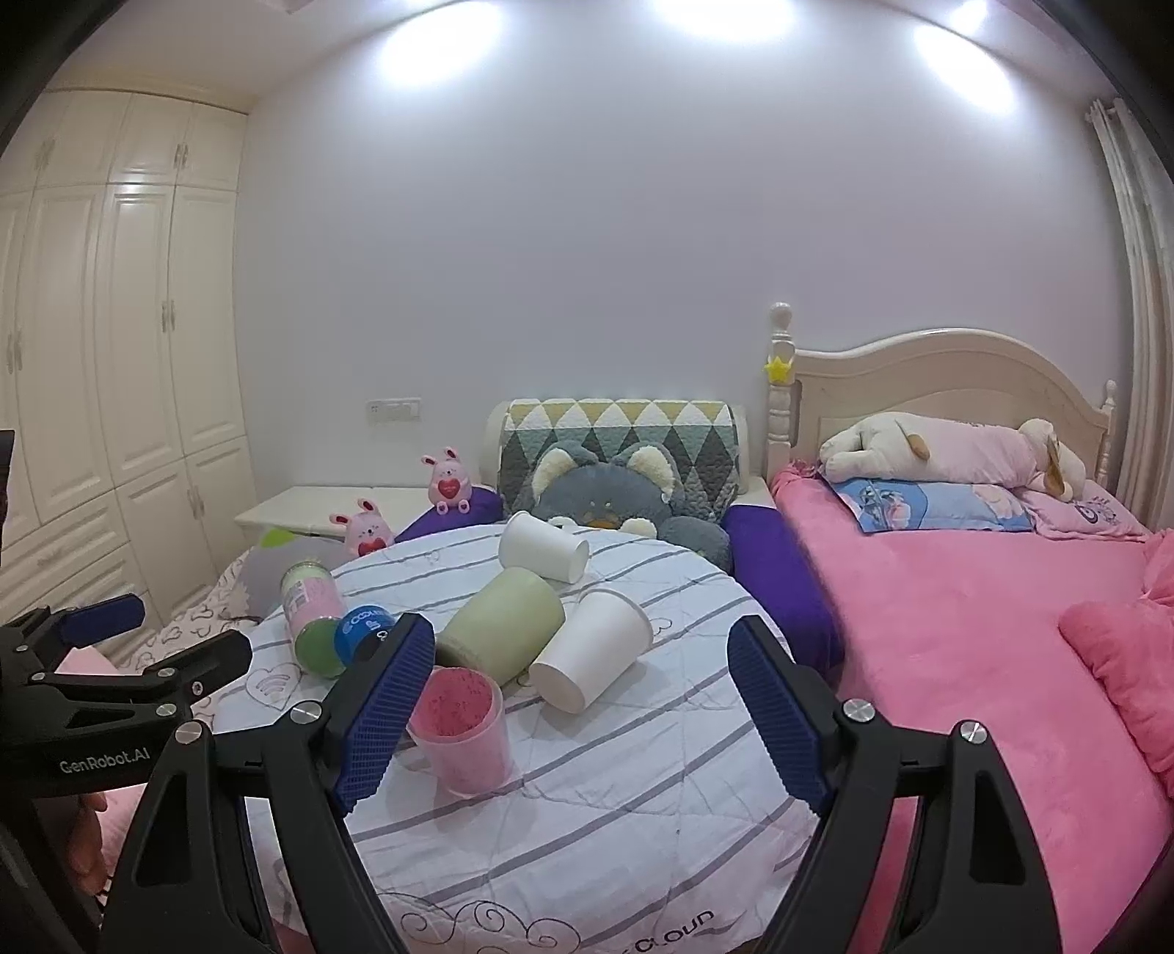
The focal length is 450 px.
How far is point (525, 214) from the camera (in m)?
1.189
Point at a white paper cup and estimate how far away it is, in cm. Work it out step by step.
Pixel: (605, 634)
Edge pixels: (563, 624), (617, 678)
Size in the image = √((617 − 563)² + (678 − 624)²) = 76 px
Real size ≈ 5.8 cm
Depth = focal length × real size ÷ size in the image = 450 × 5.8 ÷ 76 = 34.3 cm
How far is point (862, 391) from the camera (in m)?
1.133
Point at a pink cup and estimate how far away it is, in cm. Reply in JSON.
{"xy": [458, 717], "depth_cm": 28.1}
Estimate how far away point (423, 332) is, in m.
1.393
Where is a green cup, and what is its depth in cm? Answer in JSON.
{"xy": [507, 624], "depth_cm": 34.7}
